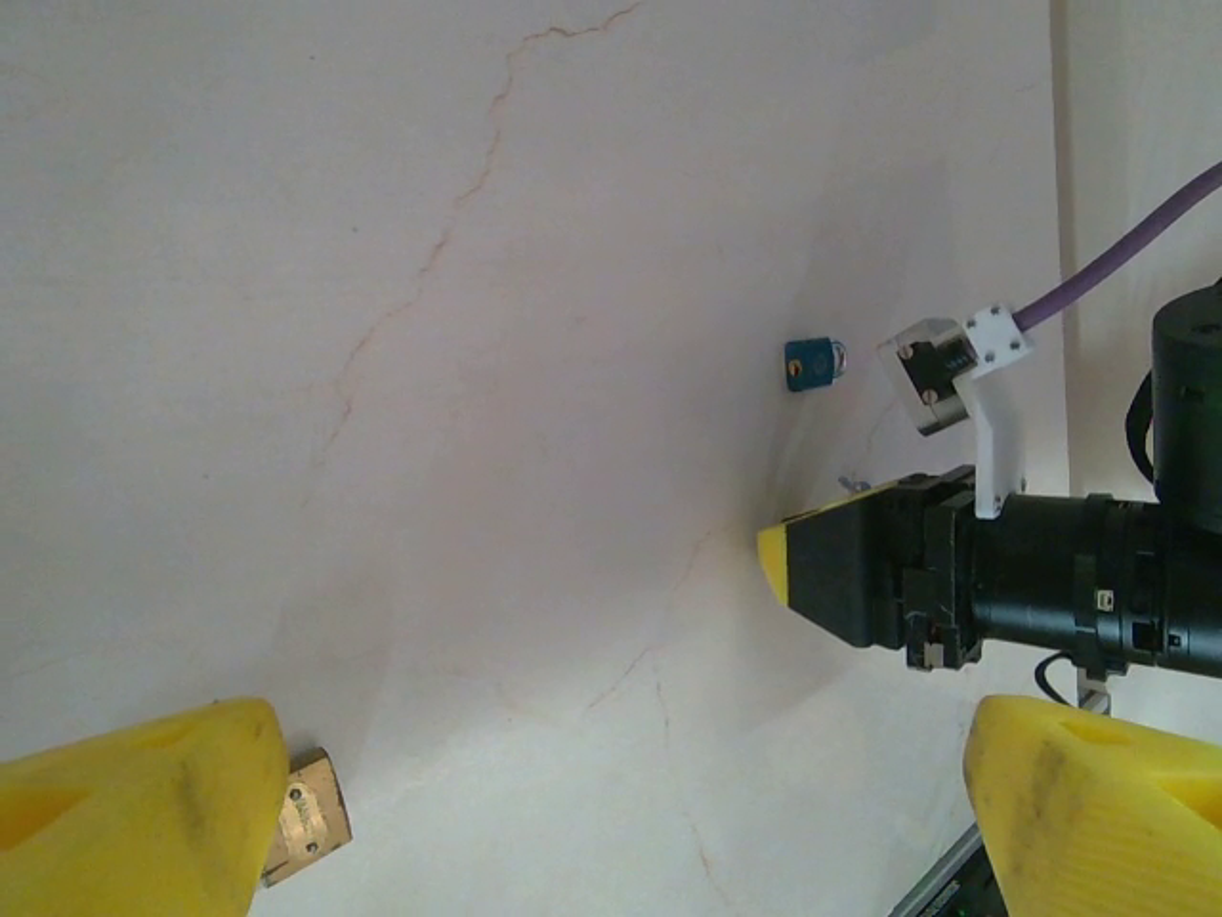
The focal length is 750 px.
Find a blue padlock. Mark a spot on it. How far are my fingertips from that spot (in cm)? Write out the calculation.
Where the fingertips would meet: at (624, 736), depth ≈ 9.4 cm
Blue padlock: at (816, 362), depth ≈ 36.1 cm
Forward = object depth − fingertip depth = 36.1 − 9.4 = 26.7 cm
Right of the fingertips ≈ 9.7 cm
Down from the fingertips ≈ -8.1 cm
Distance = √(forward² + right² + down²) = √(26.7² + 9.7² + (-8.1)²) = 29.5 cm
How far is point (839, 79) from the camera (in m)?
0.381
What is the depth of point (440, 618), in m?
0.253
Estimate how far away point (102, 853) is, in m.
0.064
